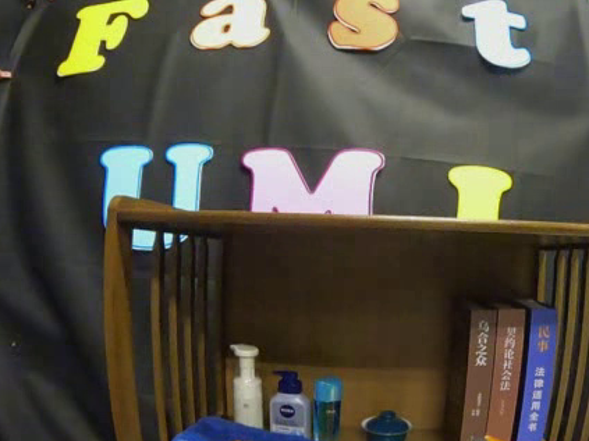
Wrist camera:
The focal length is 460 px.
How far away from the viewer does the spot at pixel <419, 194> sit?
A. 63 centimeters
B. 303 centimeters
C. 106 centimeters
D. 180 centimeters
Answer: C
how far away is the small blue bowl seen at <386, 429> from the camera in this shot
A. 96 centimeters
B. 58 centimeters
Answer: B
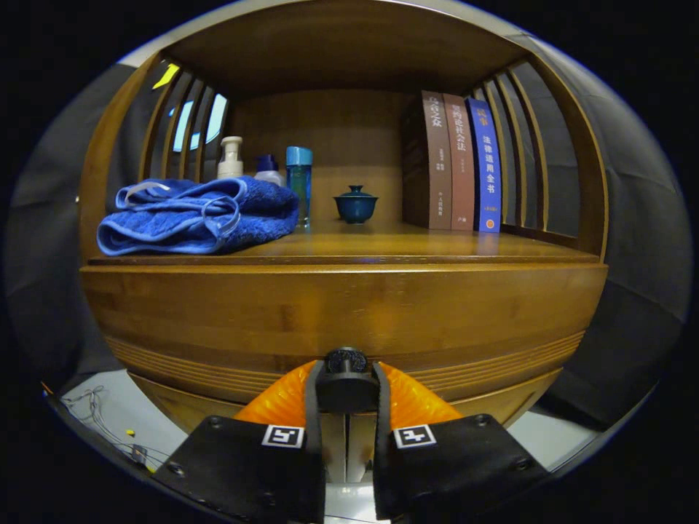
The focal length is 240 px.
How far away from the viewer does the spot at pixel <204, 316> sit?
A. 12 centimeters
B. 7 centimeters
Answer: A
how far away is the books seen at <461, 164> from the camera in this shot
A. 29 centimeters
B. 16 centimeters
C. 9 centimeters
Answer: A
